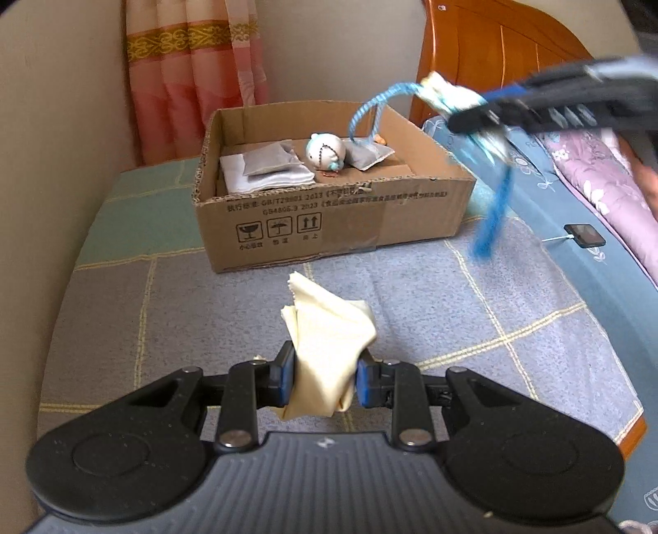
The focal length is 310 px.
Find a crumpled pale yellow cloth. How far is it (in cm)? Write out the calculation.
Position in the image: (329, 333)
Edge pixels: (322, 416), (331, 292)
Span in the image = sqrt((331 - 322)**2 + (416 - 292)**2) = 124 px
True span ~ 5.6 cm
Distance from the camera = focal length * true span / span in the image = 310 * 5.6 / 124 = 14.0 cm
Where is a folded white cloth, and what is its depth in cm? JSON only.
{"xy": [267, 175], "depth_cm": 32.3}
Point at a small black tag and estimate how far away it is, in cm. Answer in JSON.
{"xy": [584, 235], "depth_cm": 54.8}
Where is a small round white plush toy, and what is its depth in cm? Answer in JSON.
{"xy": [325, 152], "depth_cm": 32.5}
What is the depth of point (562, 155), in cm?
70.6
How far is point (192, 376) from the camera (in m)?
0.09
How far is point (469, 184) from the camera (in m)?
0.26
